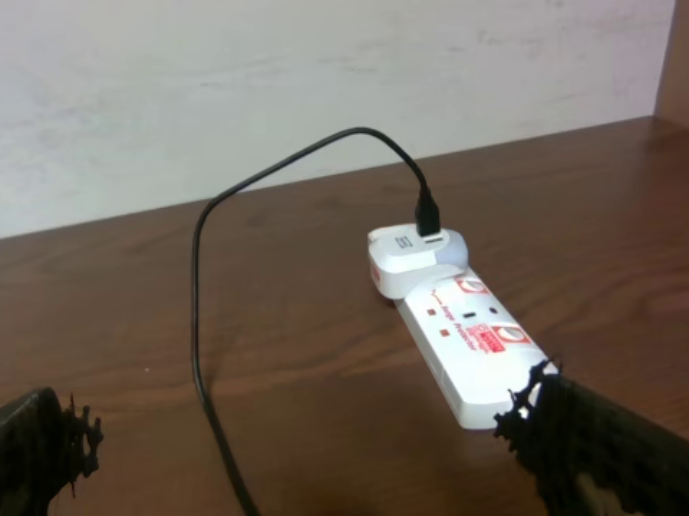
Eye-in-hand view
Q1. What's the z-distance of the white adapter at (x=481, y=351) from the camera?
A1. 11.2 inches.

Q2. is the white adapter at (x=481, y=351) more right than the gripper fingers
Yes or no?
A2. Yes.

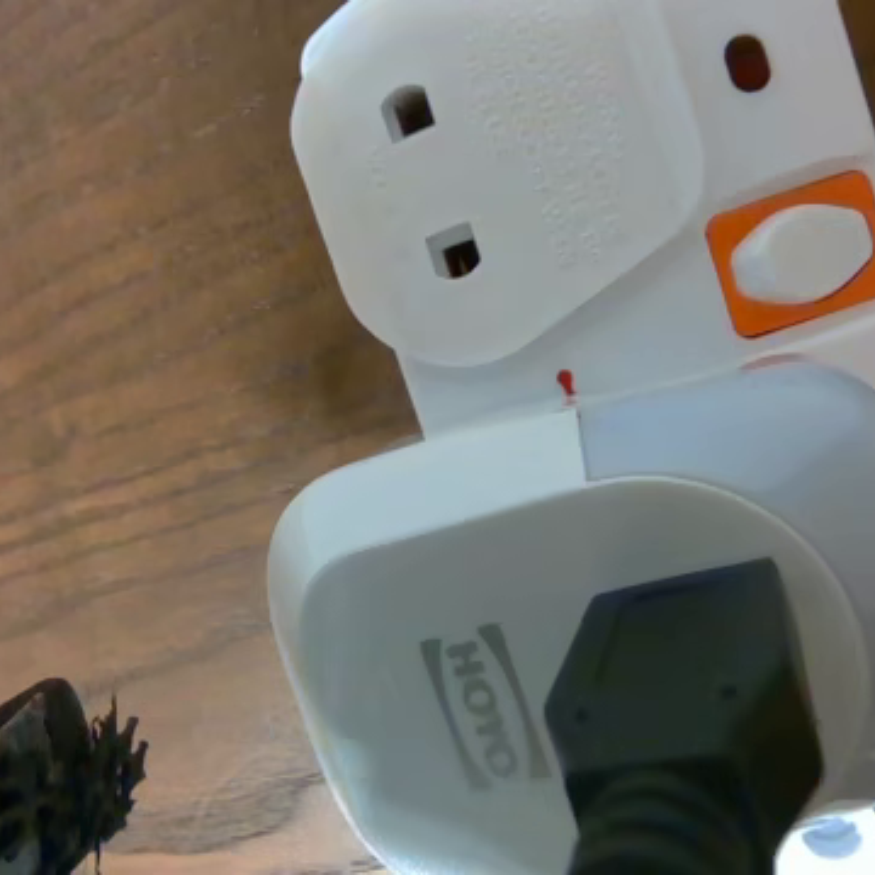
Q3. What's the z-distance of the white adapter at (x=591, y=161) from the camera?
A3. 3.7 inches.

Q4. is the white adapter at (x=591, y=161) more right than the gripper fingers
Yes or no?
A4. Yes.

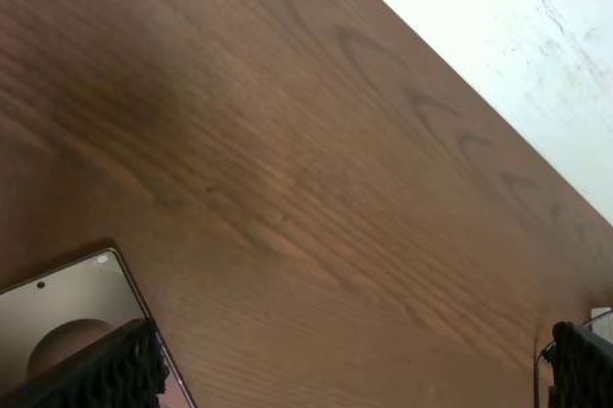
Q5. What's the z-distance of the phone at (x=12, y=333) from the camera?
A5. 8.4 inches.

Q6. is the phone at (x=12, y=333) more right than the gripper fingers
Yes or no?
A6. No.

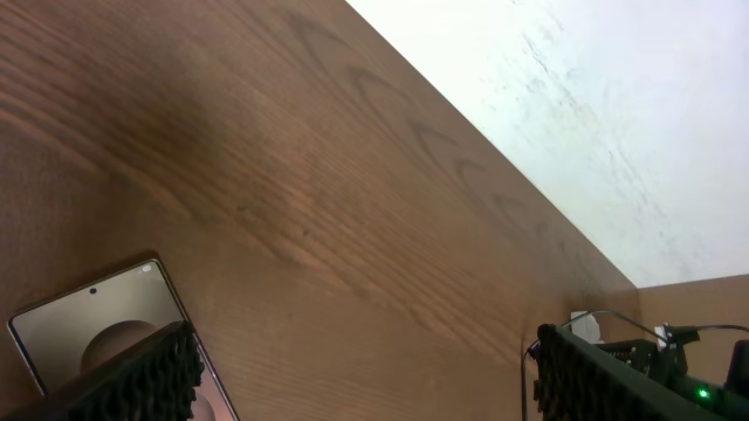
Q7. What's the z-distance of the phone at (x=71, y=332) from the camera?
A7. 8.4 inches.

Q8. is the phone at (x=71, y=332) more right than the gripper fingers
Yes or no?
A8. No.

